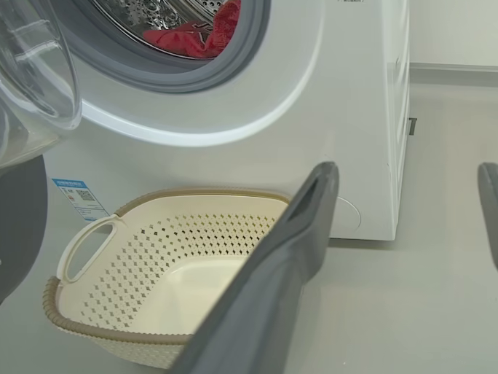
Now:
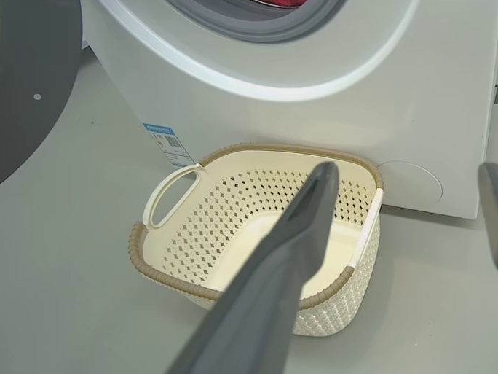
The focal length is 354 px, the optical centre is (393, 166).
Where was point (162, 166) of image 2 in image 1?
[73, 222]
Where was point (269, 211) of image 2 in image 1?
[192, 257]
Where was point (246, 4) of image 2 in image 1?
[161, 58]
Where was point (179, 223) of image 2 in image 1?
[96, 276]
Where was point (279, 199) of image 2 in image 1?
[201, 243]
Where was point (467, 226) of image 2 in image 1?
[388, 248]
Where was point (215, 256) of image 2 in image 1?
[135, 307]
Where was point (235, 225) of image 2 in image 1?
[156, 274]
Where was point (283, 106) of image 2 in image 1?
[202, 151]
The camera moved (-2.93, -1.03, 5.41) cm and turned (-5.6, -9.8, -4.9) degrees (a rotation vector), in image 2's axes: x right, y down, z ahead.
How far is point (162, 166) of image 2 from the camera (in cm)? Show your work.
Same point in image 1: (73, 222)
Lens distortion: too large to triangulate
Estimated depth ≈ 72.7 cm
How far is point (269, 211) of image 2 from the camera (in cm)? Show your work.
Same point in image 1: (192, 257)
Lens distortion: small
With the camera's turn undone = (192, 257) rotated by (5.6, 9.8, 4.9) degrees = (263, 202)
Parallax in y = 202 - 211 = -9 px, too small to triangulate
Estimated depth ≈ 59.8 cm
